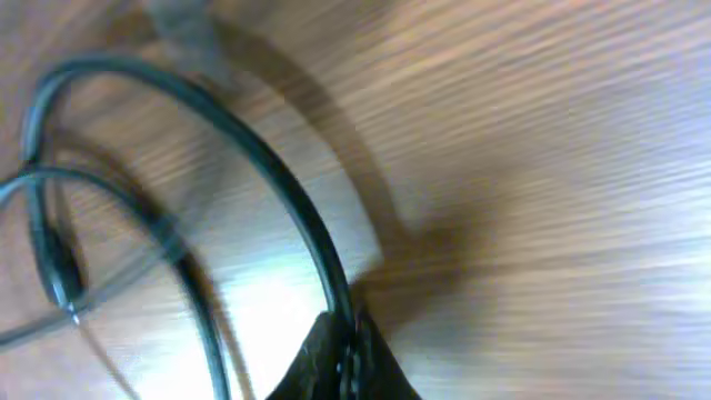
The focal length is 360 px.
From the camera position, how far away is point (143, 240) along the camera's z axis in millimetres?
133

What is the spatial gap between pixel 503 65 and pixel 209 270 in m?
0.106

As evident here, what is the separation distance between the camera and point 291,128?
0.297ft

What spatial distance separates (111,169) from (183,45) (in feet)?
0.200

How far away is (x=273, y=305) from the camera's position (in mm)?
112

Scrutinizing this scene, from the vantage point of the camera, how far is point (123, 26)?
106 millimetres

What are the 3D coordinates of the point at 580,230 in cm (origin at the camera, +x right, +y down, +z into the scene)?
(4.4, 0.6, 6.8)

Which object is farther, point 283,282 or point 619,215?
point 283,282

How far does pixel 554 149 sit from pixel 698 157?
20 mm

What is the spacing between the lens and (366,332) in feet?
0.258

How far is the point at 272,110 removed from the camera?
9.1 centimetres

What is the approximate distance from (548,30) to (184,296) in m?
0.134

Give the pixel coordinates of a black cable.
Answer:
(292, 200)

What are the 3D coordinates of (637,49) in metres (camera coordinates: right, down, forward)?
(0.046, -0.024, 0.057)

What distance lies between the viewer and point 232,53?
92 millimetres

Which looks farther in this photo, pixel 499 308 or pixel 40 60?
pixel 40 60

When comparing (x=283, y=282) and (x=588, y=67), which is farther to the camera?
(x=283, y=282)

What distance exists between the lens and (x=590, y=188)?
0.066m
